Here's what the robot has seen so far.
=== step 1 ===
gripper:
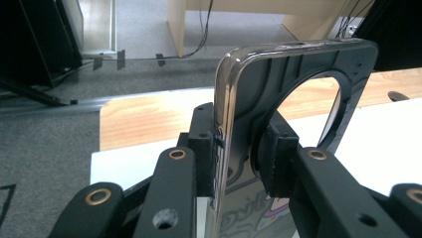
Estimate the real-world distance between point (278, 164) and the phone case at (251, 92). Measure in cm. 2.9cm
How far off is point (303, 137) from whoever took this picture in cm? 30.0cm
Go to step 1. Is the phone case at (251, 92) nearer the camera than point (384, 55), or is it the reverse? the phone case at (251, 92)
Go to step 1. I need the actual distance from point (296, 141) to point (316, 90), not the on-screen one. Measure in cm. 37.9cm
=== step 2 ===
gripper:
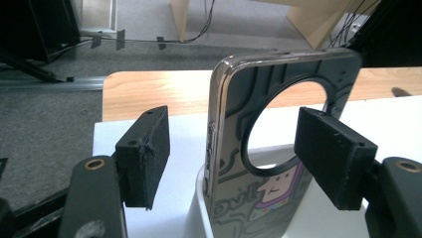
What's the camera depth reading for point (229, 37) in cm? 172.7cm
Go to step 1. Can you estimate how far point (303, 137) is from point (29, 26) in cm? 111.1cm
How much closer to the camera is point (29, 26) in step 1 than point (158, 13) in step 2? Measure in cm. 88.0cm
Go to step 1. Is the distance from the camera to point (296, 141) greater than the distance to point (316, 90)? nope
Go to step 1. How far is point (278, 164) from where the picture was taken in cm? 8.0cm
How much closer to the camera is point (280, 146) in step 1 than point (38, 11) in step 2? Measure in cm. 97.9cm
